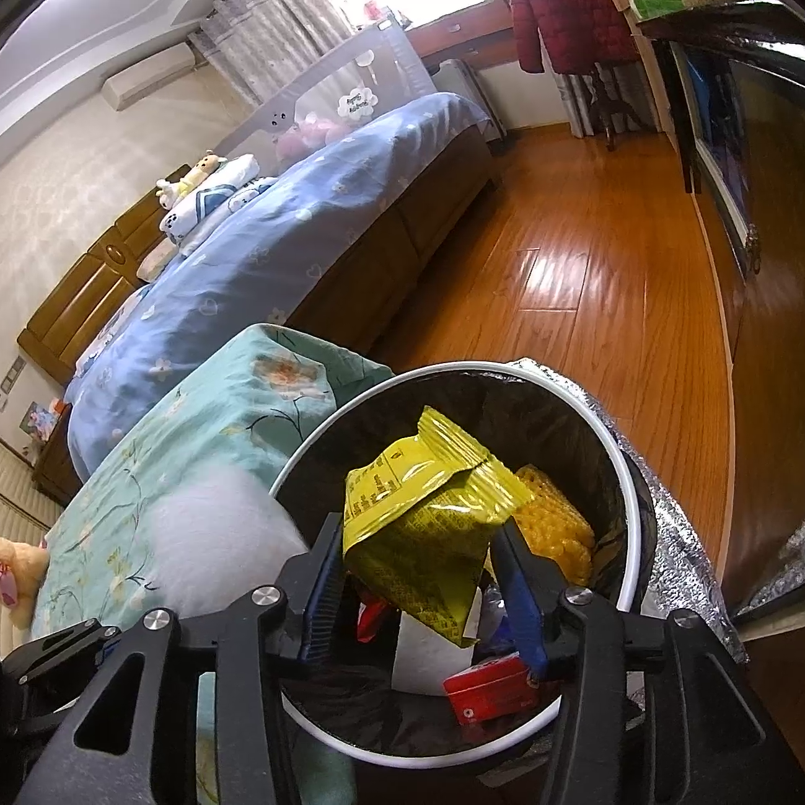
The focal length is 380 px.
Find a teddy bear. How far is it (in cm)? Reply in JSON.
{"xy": [171, 191], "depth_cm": 129.8}
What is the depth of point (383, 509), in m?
0.11
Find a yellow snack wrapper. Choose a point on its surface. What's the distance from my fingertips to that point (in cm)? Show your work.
Where the fingertips would meet: pixel (418, 531), depth ≈ 12.9 cm
Yellow snack wrapper: pixel (426, 509), depth ≈ 10.3 cm
Ahead = object depth − fingertip depth = 10.3 − 12.9 = -2.6 cm
Right of the fingertips ≈ 0.2 cm
Down from the fingertips ≈ -1.4 cm
Straight-line distance = √(ahead² + right² + down²) = √((-2.6)² + 0.2² + (-1.4)²) = 3.0 cm
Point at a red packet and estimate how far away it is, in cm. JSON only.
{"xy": [491, 688], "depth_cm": 16.3}
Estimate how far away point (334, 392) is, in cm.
38.6
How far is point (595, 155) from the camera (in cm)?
126.4
